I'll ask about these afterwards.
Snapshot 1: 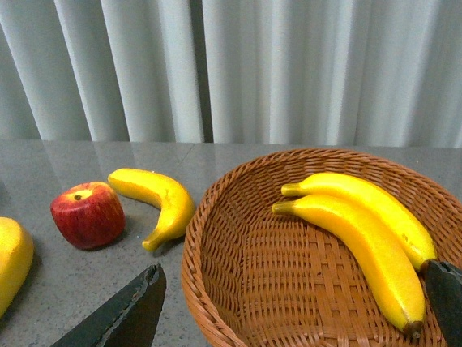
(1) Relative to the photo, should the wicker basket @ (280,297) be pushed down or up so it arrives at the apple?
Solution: up
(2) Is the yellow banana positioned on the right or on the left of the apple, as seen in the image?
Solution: right
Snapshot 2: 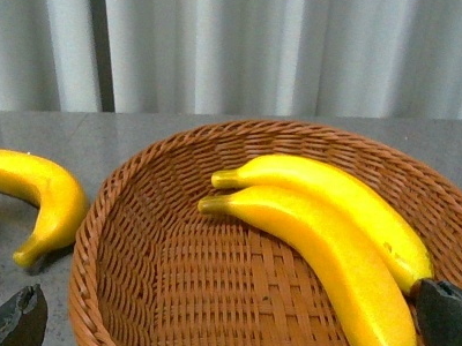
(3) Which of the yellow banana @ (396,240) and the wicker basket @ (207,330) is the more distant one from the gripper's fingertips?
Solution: the yellow banana
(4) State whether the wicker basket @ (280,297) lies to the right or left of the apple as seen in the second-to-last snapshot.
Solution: right
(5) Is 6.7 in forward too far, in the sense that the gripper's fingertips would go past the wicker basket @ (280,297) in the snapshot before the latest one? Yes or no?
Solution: yes
